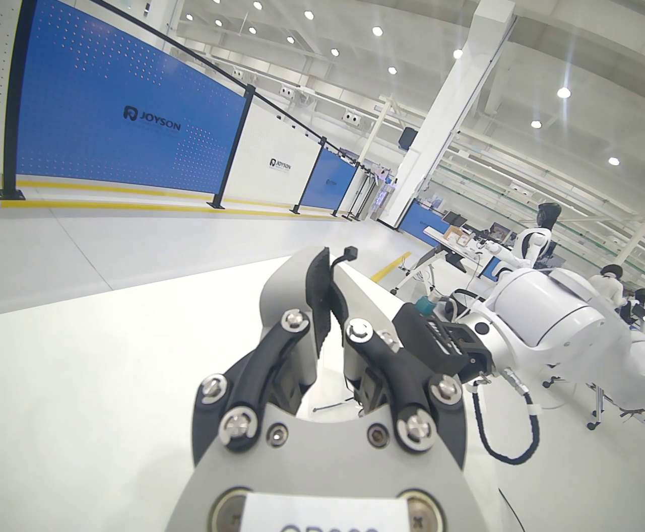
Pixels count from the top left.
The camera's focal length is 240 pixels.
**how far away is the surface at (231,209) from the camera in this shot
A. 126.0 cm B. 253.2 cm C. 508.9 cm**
B.

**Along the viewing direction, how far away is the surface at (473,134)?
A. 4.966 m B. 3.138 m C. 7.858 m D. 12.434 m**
A.

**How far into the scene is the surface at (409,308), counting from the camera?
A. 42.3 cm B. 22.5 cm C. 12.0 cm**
B.

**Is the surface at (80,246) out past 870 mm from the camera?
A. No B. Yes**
B.

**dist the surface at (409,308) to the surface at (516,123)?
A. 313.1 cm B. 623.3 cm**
B.

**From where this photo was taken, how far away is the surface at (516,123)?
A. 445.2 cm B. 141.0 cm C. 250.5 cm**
A.

